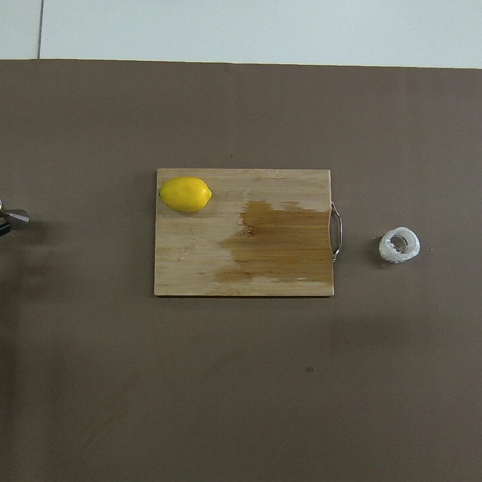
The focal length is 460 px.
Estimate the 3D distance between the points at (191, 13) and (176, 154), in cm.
30.8
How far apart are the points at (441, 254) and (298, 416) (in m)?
0.411
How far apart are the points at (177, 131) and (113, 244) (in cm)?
25.6
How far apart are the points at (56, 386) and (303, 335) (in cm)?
46.6
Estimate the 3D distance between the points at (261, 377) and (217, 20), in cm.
72.3
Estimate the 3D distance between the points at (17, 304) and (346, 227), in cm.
63.8
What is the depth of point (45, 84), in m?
0.925
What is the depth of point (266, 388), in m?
0.848
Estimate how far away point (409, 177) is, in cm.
89.9
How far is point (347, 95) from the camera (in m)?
0.928
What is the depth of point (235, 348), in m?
0.854
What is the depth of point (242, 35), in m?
0.942
